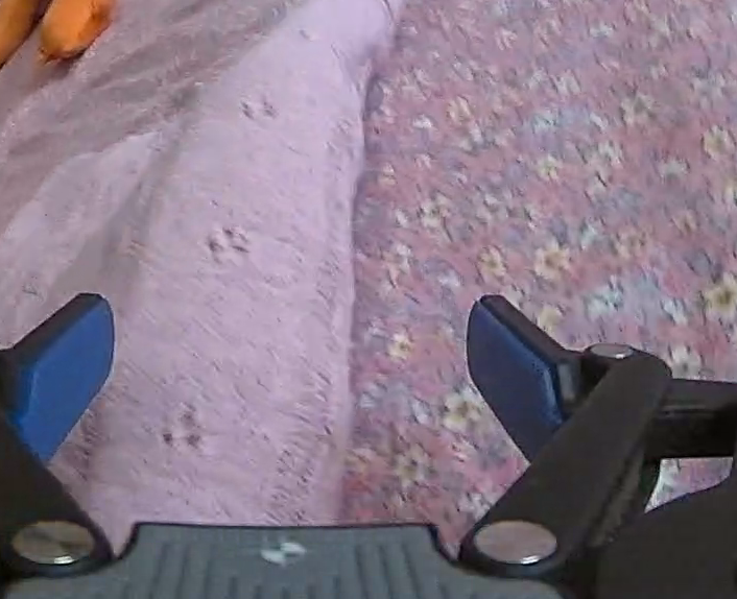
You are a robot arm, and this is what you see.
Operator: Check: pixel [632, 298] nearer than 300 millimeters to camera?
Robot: yep
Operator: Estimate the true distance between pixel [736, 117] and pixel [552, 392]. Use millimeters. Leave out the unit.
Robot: 119
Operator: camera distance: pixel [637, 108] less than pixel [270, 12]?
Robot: yep
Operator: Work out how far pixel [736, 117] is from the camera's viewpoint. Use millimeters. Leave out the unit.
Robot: 183
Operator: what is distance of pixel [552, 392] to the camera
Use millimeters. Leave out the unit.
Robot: 105
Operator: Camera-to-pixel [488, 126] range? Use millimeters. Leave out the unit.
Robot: 243
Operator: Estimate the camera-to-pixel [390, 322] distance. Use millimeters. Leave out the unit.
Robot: 221
